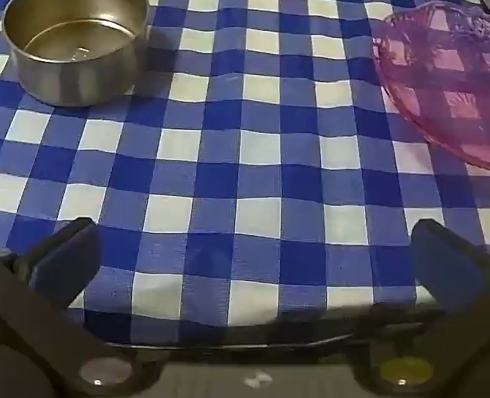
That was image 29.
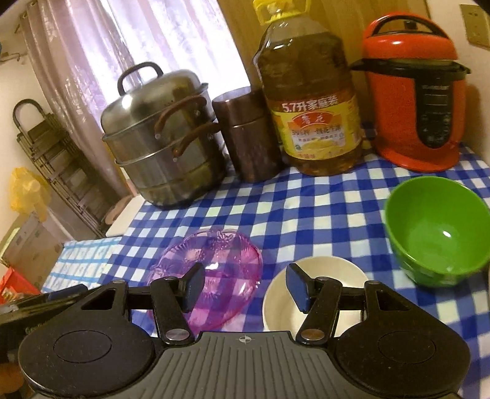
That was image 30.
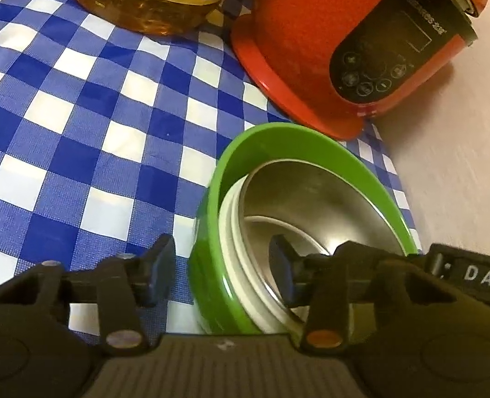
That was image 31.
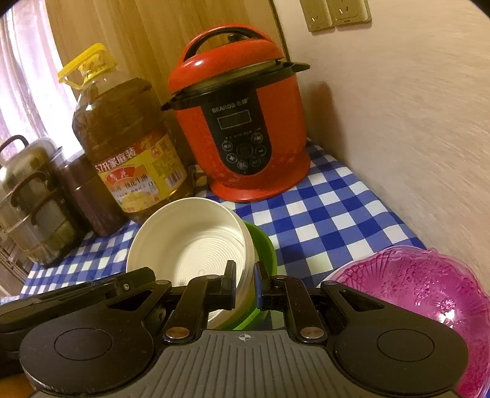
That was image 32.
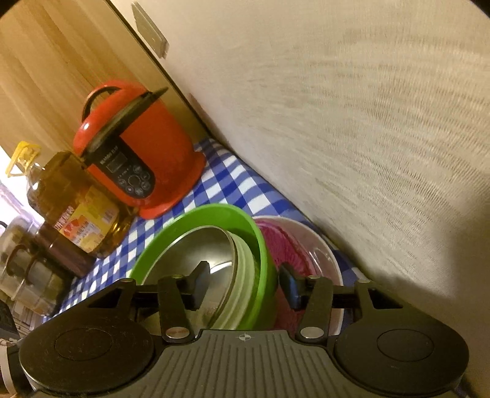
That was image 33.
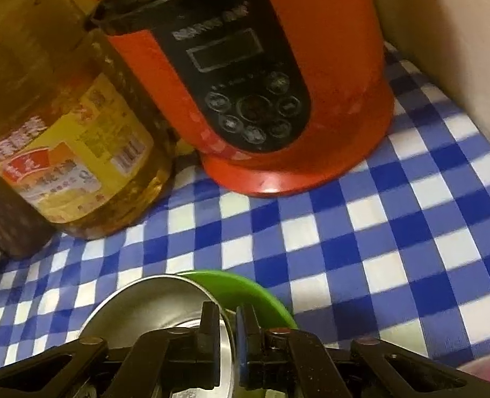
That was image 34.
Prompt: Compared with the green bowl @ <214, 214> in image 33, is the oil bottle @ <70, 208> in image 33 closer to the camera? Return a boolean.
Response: False

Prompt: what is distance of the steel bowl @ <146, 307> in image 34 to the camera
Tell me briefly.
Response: Close to 0.197 meters.

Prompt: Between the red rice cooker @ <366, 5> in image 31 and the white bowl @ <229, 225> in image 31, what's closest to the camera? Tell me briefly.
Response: The white bowl, I think.

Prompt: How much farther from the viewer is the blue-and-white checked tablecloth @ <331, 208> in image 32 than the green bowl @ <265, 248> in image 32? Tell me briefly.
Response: Just about 0.139 meters.

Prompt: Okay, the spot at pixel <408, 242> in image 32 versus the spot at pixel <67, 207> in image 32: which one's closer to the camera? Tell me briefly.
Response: the spot at pixel <408, 242> in image 32

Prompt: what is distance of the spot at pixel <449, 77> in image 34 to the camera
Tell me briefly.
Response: The depth is 0.342 meters.

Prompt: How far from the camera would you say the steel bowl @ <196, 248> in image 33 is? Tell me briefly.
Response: Roughly 0.174 meters from the viewpoint.

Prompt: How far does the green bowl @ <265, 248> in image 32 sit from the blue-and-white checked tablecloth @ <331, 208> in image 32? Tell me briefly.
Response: ~0.183 meters

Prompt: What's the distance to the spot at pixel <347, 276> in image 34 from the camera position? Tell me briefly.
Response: About 0.277 meters.

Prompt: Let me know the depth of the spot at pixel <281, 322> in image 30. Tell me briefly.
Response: Roughly 0.229 meters from the viewpoint.

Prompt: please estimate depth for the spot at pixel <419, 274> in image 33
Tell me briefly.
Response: Depth: 0.097 meters.

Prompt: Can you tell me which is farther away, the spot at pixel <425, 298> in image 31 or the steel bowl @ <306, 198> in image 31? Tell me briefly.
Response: I think the steel bowl @ <306, 198> in image 31.

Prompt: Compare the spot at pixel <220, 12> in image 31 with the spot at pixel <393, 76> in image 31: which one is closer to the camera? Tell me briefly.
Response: It's the spot at pixel <393, 76> in image 31.

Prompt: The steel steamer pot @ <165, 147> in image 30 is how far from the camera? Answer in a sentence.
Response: The steel steamer pot @ <165, 147> in image 30 sits about 0.433 meters away.

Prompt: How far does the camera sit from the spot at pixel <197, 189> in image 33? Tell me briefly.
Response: 0.448 meters or so.

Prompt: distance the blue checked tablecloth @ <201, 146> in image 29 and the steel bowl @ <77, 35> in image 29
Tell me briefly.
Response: 0.148 meters

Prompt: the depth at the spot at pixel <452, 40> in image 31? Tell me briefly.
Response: 0.246 meters, roughly.

